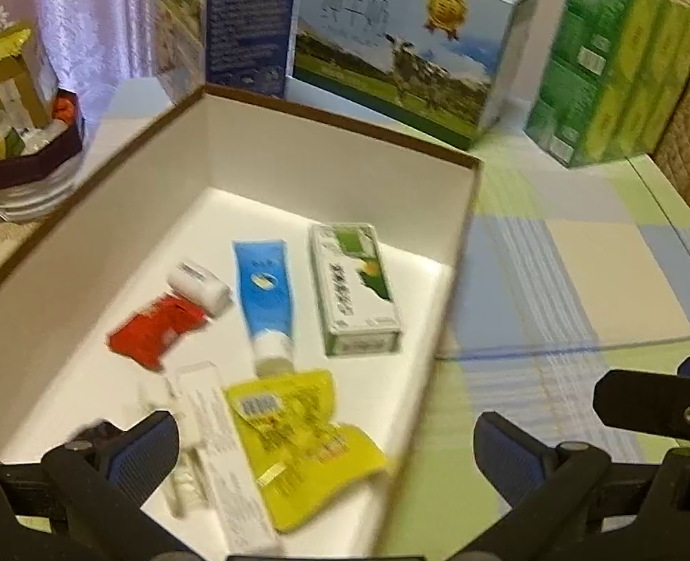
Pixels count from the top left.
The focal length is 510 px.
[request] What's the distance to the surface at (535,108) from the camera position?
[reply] Approximately 25.2 inches
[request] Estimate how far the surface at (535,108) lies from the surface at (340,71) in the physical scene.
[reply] Approximately 10.6 inches
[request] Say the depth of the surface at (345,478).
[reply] Approximately 11.7 inches
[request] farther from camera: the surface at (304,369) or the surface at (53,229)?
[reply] The surface at (304,369)
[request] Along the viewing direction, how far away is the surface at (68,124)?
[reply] Approximately 37.2 inches
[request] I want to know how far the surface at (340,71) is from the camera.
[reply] Approximately 25.1 inches
